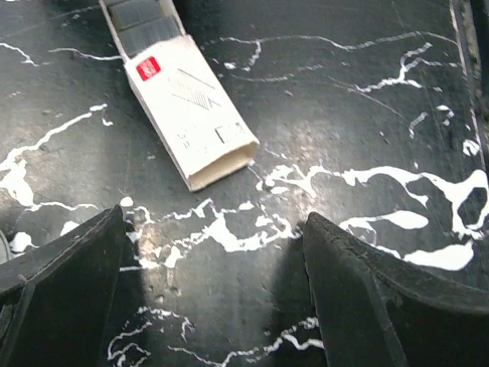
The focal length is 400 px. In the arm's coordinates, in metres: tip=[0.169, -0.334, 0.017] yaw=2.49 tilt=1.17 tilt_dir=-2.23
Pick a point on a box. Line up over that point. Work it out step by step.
Box: pixel (208, 140)
Going straight down, the gripper lands at: (211, 224)
Gap right in the picture ~ -0.002 m
Gap up in the picture ~ 0.025 m
Picture right, in the arm's axes = (cos(yaw), sin(yaw)) = (cos(2.49), sin(2.49)) = (-0.795, 0.606)
Picture up, in the arm's axes = (-sin(yaw), cos(yaw)) = (-0.606, -0.795)
Move = gap right * picture right + gap up * picture up = -0.002 * (-0.795, 0.606) + 0.025 * (-0.606, -0.795) = (-0.014, -0.021) m
Goal = tip + move = (0.169, -0.334) + (-0.014, -0.021) = (0.155, -0.355) m
Length of the move = sqrt((-0.014)**2 + (-0.021)**2) = 0.025 m
Lined up already (within 0.02 m)? 0.025 >= 0.02, so no
